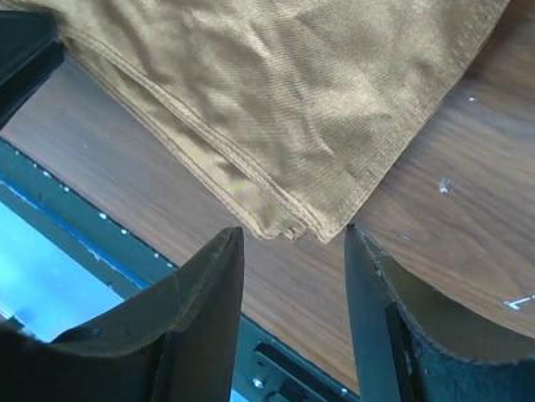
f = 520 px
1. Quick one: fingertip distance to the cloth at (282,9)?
Looks like 4 in.
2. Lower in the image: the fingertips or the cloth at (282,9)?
In the image, the fingertips appear lower than the cloth at (282,9).
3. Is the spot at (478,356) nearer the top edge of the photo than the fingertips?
No.
